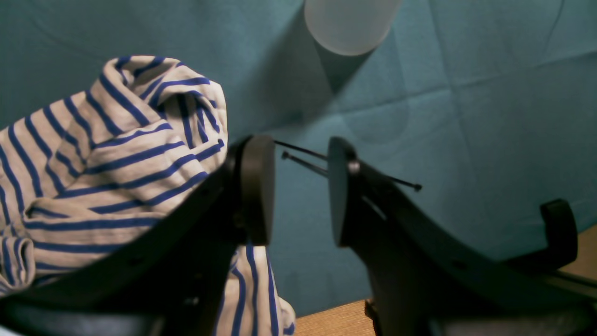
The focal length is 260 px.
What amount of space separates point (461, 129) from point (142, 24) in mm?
311

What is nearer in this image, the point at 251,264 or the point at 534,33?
the point at 251,264

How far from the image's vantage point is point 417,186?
0.773ft

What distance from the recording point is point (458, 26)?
0.255 metres

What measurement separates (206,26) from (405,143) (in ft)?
0.694

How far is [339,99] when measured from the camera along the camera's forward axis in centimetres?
23.6

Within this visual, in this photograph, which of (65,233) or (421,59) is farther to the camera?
(421,59)

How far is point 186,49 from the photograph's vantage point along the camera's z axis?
0.750 feet

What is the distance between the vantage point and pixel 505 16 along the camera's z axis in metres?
0.261

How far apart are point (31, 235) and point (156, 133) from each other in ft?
0.384

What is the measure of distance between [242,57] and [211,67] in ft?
0.098

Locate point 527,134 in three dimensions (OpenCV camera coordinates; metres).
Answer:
(0.226, -0.034, 0.251)

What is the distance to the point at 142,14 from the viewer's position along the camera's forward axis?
228mm

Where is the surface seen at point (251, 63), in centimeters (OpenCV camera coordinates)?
(-4.4, -9.6, 23.2)

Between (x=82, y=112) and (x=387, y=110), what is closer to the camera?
(x=82, y=112)

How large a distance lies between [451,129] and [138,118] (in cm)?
26.8

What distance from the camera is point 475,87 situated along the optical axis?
250mm

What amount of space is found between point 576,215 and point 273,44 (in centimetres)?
33.9

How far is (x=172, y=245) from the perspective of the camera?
0.061 meters

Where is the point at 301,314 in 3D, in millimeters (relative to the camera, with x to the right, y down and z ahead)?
(2, 124, 217)

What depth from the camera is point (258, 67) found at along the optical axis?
9.15 inches
